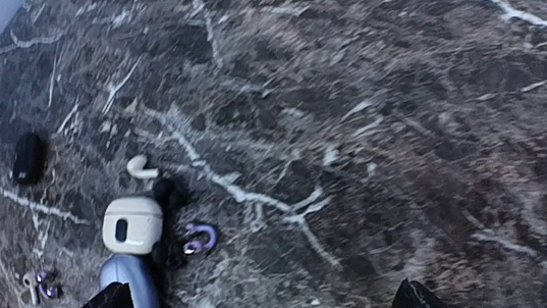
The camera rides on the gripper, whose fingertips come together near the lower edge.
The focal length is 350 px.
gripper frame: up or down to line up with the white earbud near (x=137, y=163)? Move down.
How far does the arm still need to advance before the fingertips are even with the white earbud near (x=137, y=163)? Still 17.9 cm.
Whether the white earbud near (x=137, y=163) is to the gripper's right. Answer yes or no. No.
